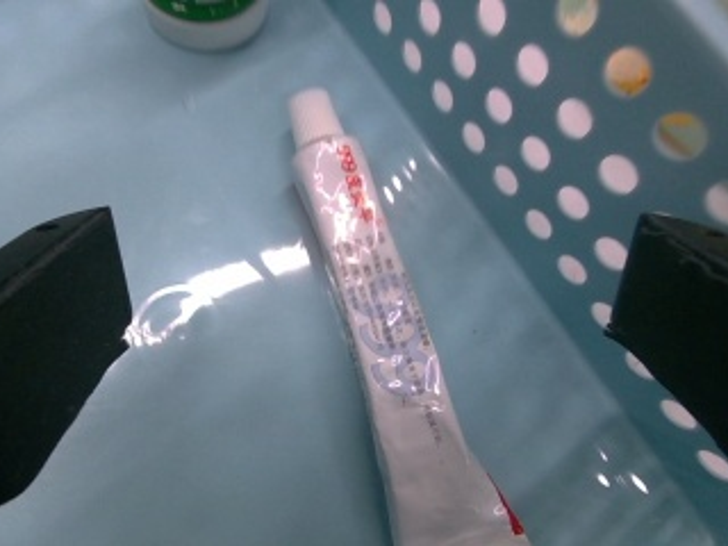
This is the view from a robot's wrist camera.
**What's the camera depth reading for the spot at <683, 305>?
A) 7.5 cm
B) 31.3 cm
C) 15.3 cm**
A) 7.5 cm

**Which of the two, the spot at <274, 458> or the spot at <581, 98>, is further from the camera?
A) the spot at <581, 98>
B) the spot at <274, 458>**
B) the spot at <274, 458>

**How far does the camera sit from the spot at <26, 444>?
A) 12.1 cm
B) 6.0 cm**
B) 6.0 cm

